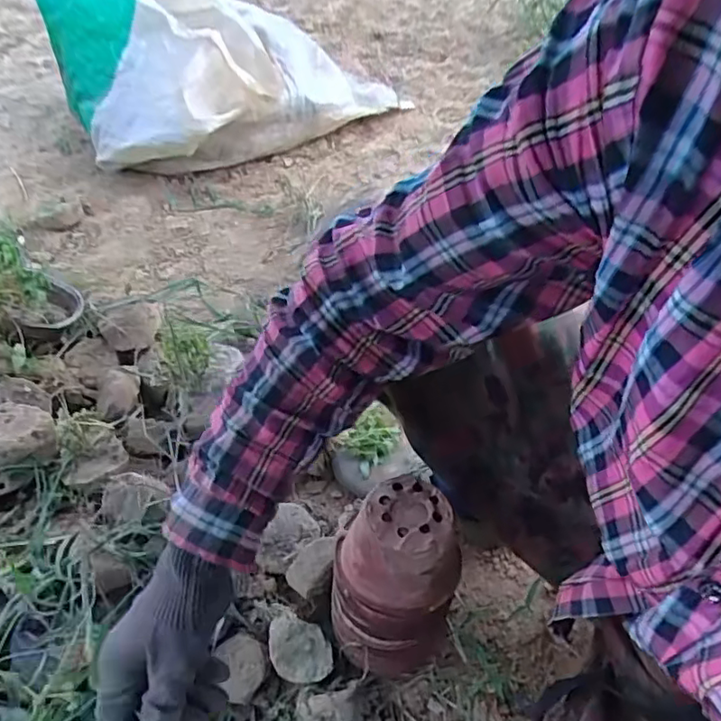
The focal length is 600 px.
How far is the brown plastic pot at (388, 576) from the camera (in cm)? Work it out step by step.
Endpoints: (421, 478), (368, 673)
True span ≈ 18.2 cm
Apparent span = sqrt((421 - 368)^2 + (673 - 478)^2) = 202 px
Depth = focal length * true span / apparent span = 600 * 18.2 / 202 = 54.1 cm
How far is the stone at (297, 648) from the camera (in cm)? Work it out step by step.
Endpoints: (295, 614), (295, 684)
True span ≈ 6.8 cm
Apparent span = 684 - 614 = 70 px
Depth = focal length * true span / apparent span = 600 * 6.8 / 70 = 58.3 cm
